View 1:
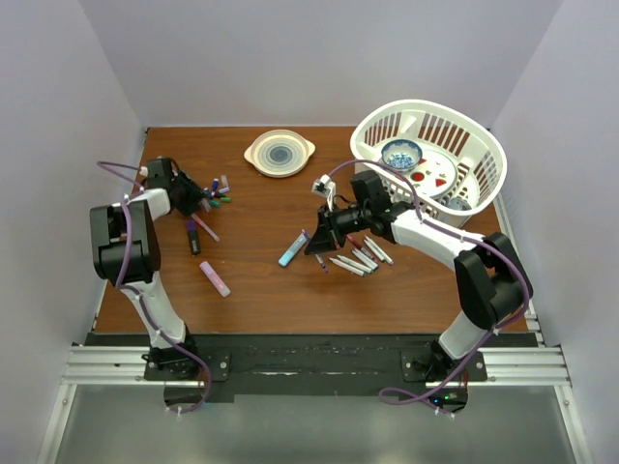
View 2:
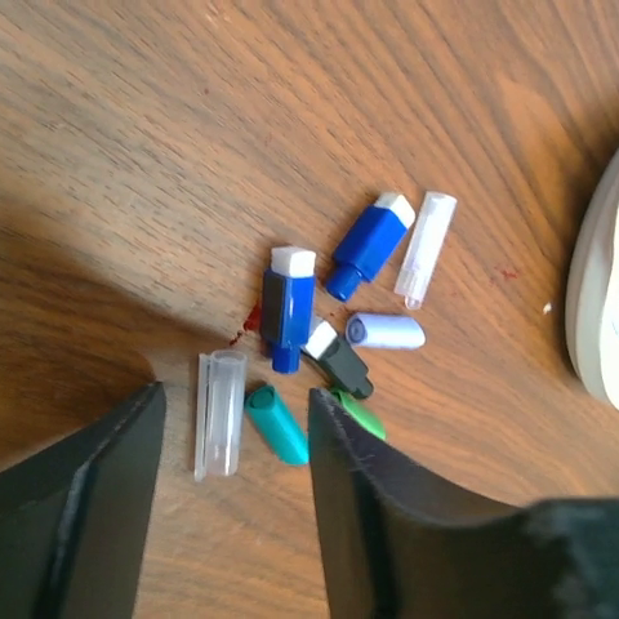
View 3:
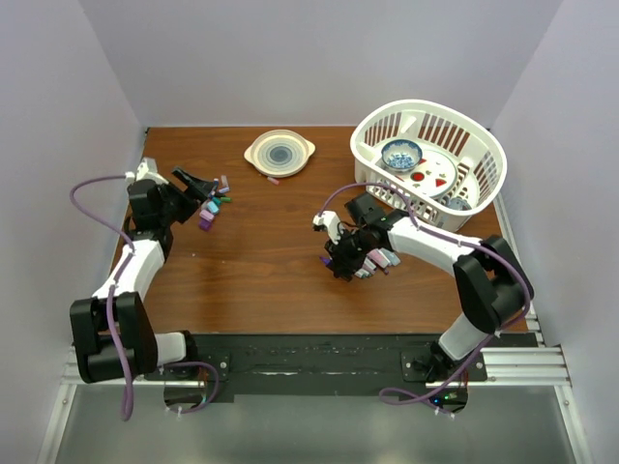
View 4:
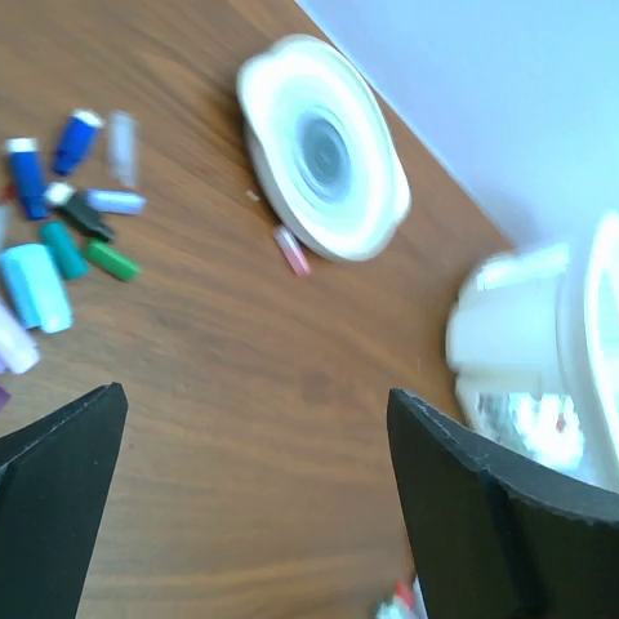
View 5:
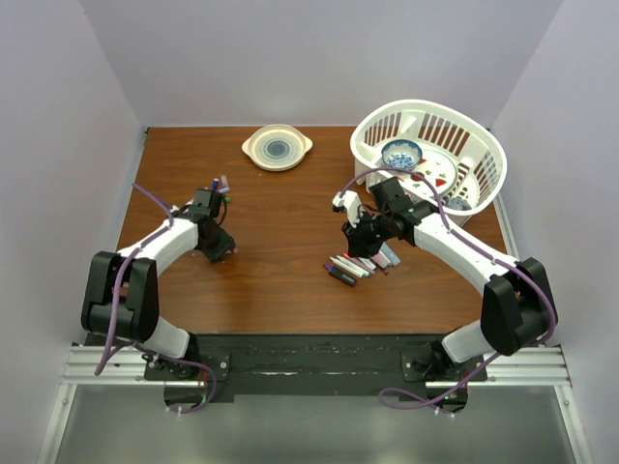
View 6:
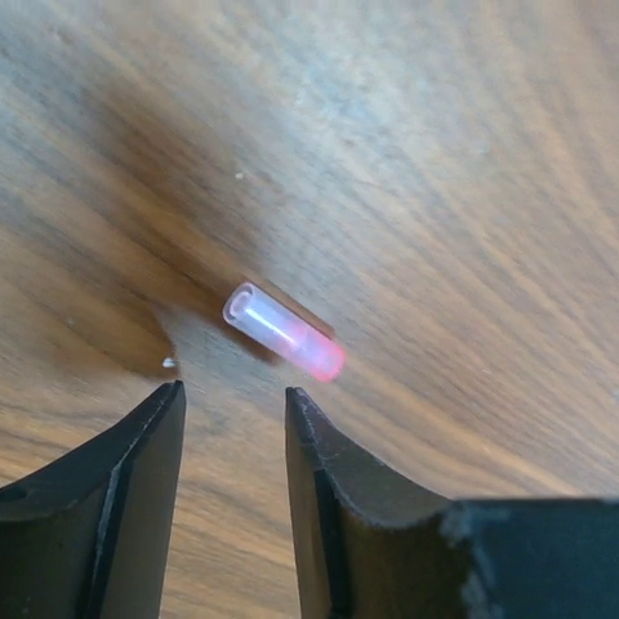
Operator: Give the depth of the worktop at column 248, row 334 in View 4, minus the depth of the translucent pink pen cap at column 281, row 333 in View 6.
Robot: 21.5cm
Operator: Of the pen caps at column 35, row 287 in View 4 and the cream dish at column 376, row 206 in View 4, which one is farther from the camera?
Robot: the cream dish
